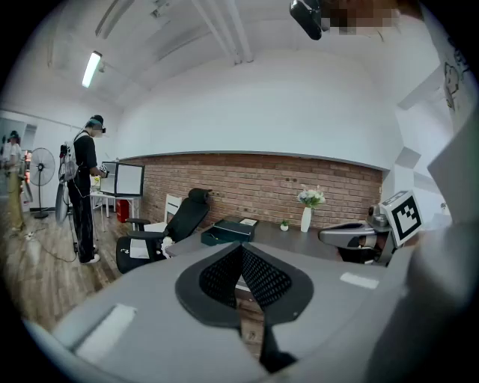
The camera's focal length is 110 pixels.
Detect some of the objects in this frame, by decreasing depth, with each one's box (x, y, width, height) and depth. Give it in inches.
black office chair: [116, 189, 94, 85], 41.5 in
small potted plant: [280, 220, 9, 11], 34.1 in
white flower vase: [301, 207, 10, 26], 33.5 in

